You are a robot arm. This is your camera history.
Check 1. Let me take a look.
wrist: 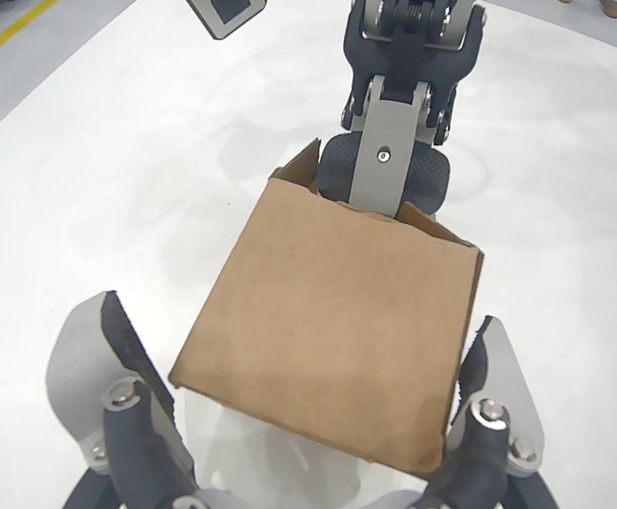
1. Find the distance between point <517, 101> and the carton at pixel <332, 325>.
approximately 13.6 inches
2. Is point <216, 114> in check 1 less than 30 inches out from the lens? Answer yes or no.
yes
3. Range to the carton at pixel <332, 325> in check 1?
approximately 3.9 inches
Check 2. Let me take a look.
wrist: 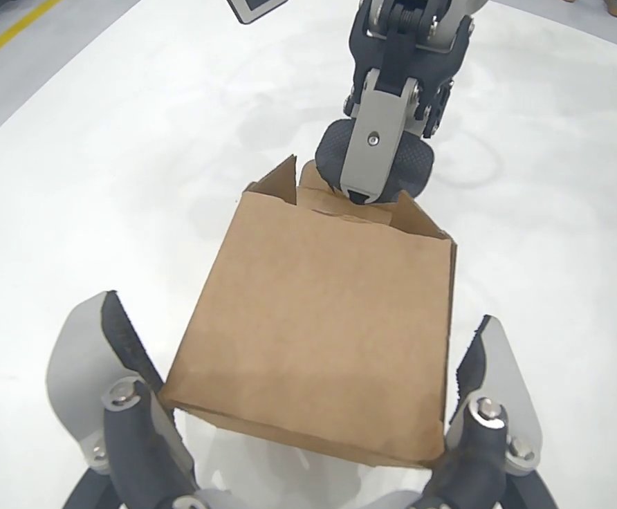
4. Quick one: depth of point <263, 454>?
approximately 5.8 inches
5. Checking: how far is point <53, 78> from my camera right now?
approximately 11.8 inches
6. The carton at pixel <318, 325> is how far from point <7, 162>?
approximately 11.0 inches
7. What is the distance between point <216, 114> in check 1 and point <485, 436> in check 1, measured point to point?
approximately 11.2 inches
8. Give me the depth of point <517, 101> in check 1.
approximately 12.9 inches
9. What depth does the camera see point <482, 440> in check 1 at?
approximately 2.8 inches
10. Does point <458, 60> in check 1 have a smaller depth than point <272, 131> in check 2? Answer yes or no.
yes
